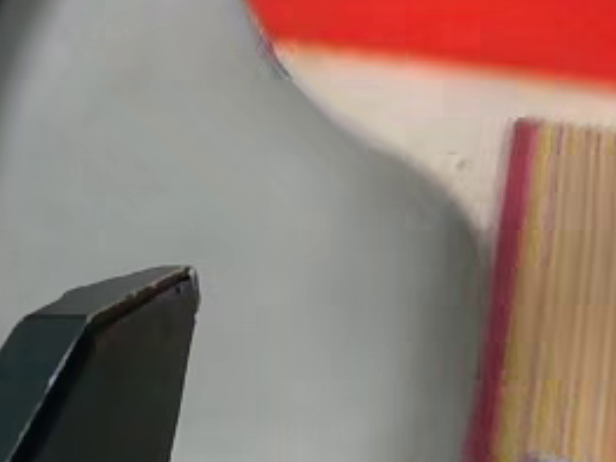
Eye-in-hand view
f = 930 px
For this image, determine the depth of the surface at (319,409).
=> 15.8 cm
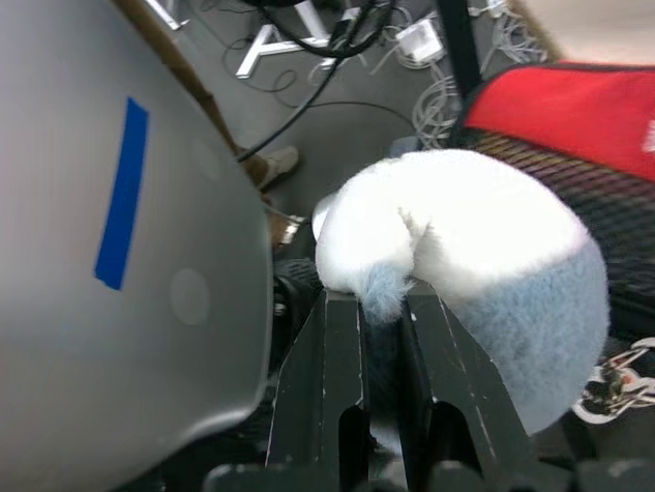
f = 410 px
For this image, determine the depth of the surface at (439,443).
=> 6.6 cm
